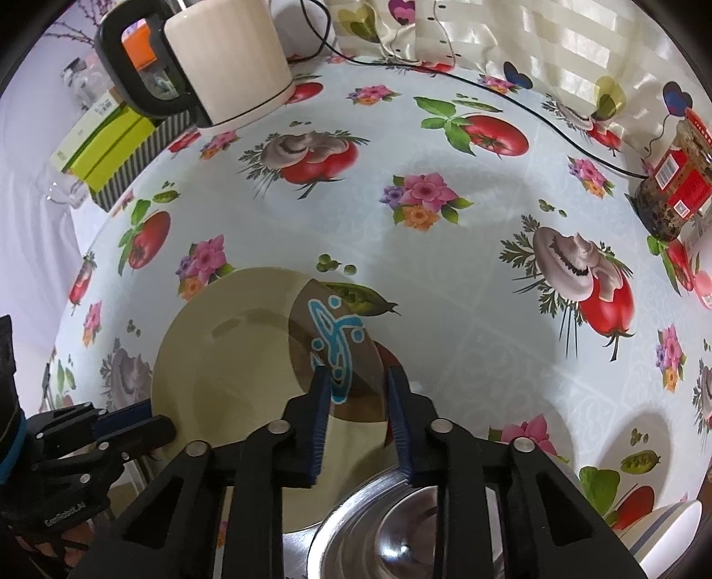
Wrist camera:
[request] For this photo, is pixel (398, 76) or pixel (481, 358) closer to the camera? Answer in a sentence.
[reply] Pixel (481, 358) is closer to the camera.
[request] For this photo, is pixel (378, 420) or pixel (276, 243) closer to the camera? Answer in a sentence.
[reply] Pixel (378, 420) is closer to the camera.
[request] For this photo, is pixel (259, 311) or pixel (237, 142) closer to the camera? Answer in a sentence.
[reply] Pixel (259, 311) is closer to the camera.
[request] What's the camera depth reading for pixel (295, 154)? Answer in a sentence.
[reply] I'd say 21.4 cm.
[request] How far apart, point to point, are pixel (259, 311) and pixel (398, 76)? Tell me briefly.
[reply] roughly 32.7 cm
